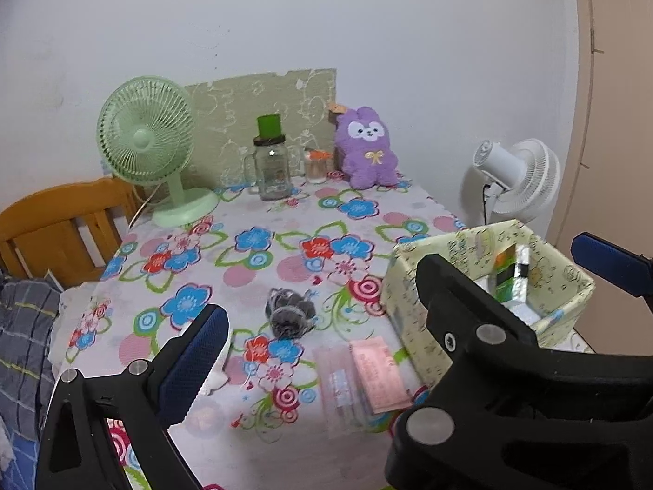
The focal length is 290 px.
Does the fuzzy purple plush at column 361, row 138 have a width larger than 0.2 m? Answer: No
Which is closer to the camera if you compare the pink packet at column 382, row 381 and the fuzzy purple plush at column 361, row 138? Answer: The pink packet
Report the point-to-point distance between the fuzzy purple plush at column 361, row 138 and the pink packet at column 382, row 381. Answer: Around 0.547 m
